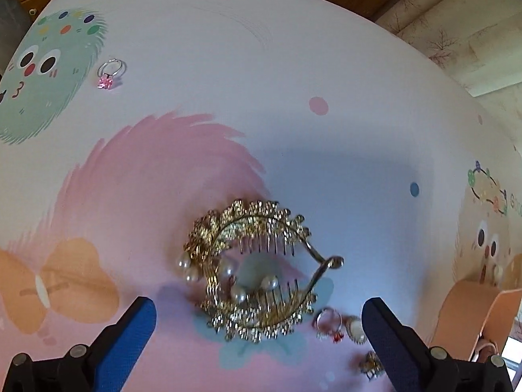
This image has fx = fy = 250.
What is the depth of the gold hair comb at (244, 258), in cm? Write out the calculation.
Real span ≈ 7.5 cm
Edge pixels: (204, 216), (302, 320)
Span in the image = √((302 - 204)² + (320 - 216)²) = 143 px
Distance = focal length · real span / span in the image = 250 · 7.5 / 143 = 13.1 cm
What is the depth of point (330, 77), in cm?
13.1
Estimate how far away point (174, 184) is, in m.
0.117
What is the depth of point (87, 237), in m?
0.109
